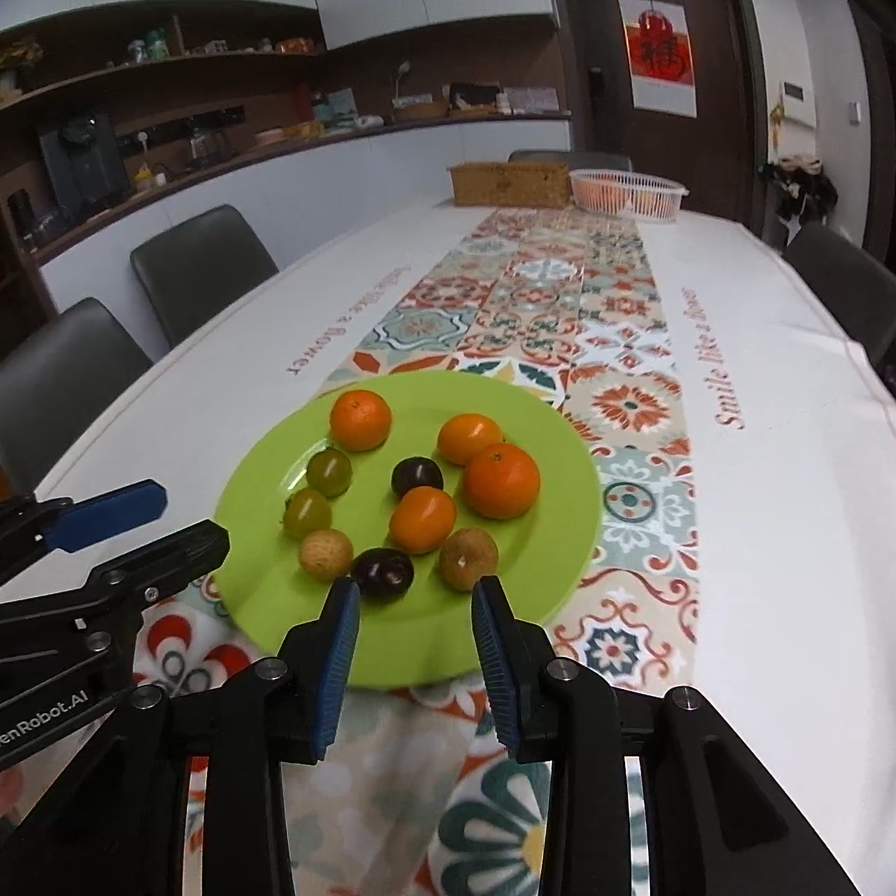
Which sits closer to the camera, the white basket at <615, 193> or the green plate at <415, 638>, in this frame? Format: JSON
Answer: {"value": "green plate"}
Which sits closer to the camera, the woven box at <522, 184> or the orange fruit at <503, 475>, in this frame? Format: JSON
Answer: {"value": "orange fruit"}
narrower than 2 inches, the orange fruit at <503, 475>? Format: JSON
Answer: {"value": true}
